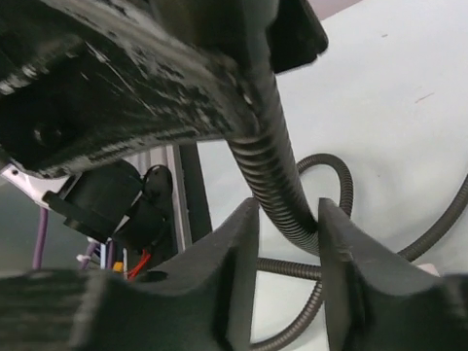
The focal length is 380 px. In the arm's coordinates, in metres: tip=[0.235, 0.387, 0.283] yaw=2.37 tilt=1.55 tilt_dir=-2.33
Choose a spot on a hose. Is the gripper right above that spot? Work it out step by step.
Hose: pixel (294, 269)
Going straight down, the gripper lands at: (383, 349)
Offset right in the picture ≈ -0.077 m
Offset up in the picture ≈ 0.076 m
Picture right, in the arm's axes = (cos(yaw), sin(yaw)) = (cos(2.37), sin(2.37)) = (-0.717, 0.697)
Picture up, in the arm's axes = (-sin(yaw), cos(yaw)) = (-0.697, -0.717)
Move = offset right × picture right + offset up × picture up = -0.077 × (-0.717, 0.697) + 0.076 × (-0.697, -0.717) = (0.002, -0.108) m
New position = tip + move = (0.235, 0.387) + (0.002, -0.108) = (0.237, 0.279) m
Length of the move = √(0.002² + (-0.108)²) = 0.108 m
Lined up (within 0.02 m)? 0.108 ≥ 0.02, so no
